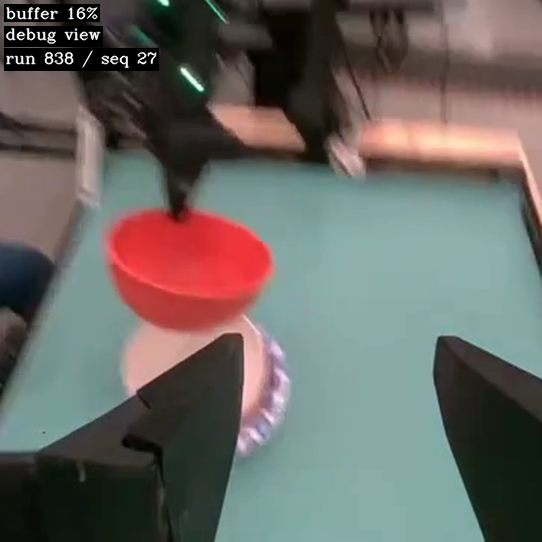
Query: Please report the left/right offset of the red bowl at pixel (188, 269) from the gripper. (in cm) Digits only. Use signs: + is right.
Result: -11.3
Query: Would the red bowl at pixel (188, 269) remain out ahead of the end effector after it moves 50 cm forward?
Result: No.
